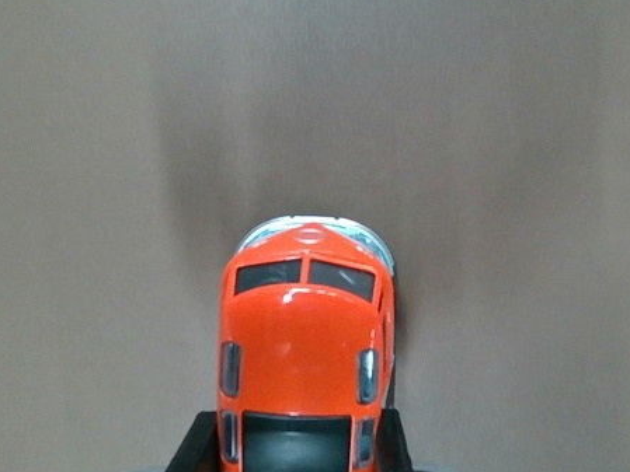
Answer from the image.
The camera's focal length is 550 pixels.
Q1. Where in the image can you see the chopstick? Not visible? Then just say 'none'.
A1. none

Q2. Estimate the real-world distance between the point at column 206, row 388 and the point at column 472, row 366. I need it in inches. No need to be exact. Write numbers in words.
A2. Four inches.

